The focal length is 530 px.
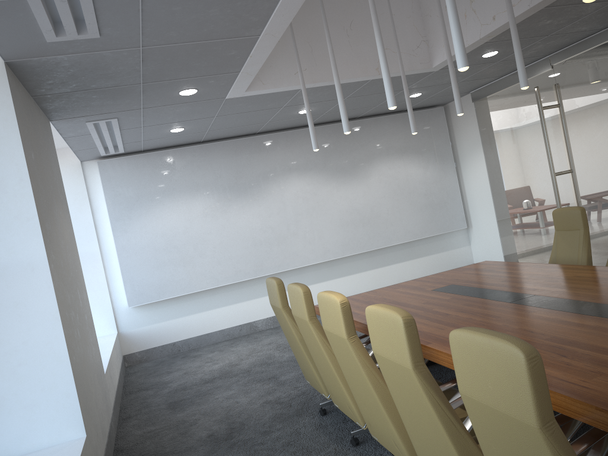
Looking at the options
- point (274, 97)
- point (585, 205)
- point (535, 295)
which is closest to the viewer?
point (535, 295)

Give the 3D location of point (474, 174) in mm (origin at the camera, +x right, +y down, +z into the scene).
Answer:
(3321, -1045, 10244)

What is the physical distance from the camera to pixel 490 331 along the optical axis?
184 cm

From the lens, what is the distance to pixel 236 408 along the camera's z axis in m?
5.74

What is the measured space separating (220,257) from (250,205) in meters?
1.07

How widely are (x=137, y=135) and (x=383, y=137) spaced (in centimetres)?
470

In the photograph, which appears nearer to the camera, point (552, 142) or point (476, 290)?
point (476, 290)

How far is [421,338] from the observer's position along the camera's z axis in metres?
3.76

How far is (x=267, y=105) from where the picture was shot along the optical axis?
24.2 ft

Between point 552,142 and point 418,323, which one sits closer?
point 418,323

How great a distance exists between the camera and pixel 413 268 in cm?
1045

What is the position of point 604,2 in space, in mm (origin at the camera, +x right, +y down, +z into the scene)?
(3210, -2416, 5632)

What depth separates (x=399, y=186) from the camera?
10179mm

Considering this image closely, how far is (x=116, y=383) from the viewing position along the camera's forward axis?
6868 millimetres

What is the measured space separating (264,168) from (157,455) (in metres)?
5.57

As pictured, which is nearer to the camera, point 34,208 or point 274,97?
point 34,208

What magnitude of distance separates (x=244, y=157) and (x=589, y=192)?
18.1 feet

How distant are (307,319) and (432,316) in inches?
43.1

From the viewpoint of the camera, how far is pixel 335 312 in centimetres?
326

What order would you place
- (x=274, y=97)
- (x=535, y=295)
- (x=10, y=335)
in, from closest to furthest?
(x=10, y=335) < (x=535, y=295) < (x=274, y=97)

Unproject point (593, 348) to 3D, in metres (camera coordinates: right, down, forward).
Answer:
(1.58, 0.66, 2.88)

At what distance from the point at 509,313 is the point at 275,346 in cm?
479

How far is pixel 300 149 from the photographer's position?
9.62 metres
